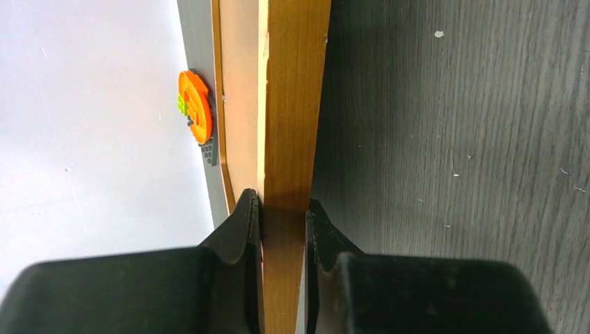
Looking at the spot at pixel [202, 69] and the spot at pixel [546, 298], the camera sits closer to the spot at pixel [546, 298].
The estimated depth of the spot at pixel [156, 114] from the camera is 59 centimeters.
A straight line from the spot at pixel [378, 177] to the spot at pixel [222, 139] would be 28 centimeters long.
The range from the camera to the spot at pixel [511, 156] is 15 centimeters.
